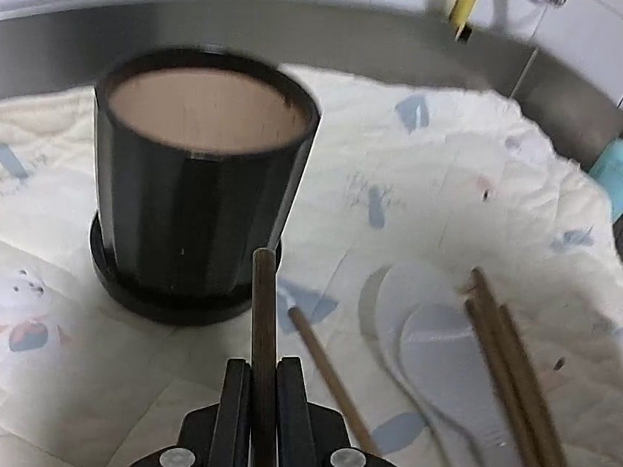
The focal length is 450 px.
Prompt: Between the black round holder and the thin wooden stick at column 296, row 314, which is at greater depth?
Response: thin wooden stick

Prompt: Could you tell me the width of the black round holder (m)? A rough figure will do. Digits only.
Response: 0.09

